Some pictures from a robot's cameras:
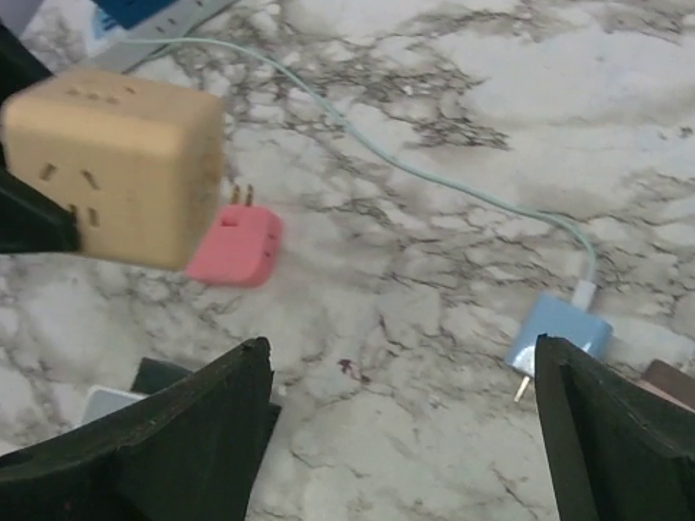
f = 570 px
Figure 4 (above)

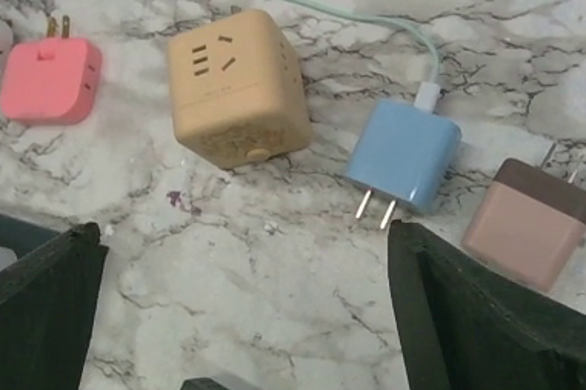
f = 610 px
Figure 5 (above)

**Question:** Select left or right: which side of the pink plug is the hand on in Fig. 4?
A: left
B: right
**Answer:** B: right

